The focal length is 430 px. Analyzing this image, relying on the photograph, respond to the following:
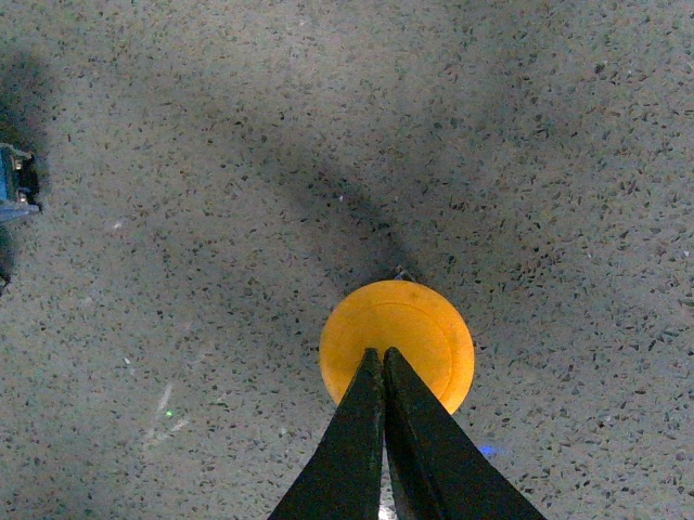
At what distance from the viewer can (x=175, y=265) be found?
17.2 cm

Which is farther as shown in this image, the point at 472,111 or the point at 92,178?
the point at 92,178

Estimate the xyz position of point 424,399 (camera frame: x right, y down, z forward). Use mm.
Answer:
(14, 25, 80)

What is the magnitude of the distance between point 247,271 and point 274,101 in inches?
2.66

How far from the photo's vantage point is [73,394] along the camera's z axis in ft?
0.579

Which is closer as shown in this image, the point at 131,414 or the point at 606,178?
the point at 606,178

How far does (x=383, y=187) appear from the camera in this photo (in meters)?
0.161

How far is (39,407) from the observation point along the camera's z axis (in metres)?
0.178

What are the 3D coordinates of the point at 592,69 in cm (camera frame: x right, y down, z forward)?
(8.6, -6.8, 15.0)

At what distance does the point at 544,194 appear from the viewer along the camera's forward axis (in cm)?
15.1

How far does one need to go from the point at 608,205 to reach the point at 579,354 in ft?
0.174

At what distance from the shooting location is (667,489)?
14.4 centimetres

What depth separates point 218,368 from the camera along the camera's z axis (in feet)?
0.553

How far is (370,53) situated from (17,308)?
7.03 inches

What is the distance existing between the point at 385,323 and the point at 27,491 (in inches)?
7.06

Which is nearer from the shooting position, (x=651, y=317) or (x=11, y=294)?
(x=651, y=317)

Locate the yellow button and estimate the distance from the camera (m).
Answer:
[411, 319], 0.101 m

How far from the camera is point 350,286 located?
162 mm
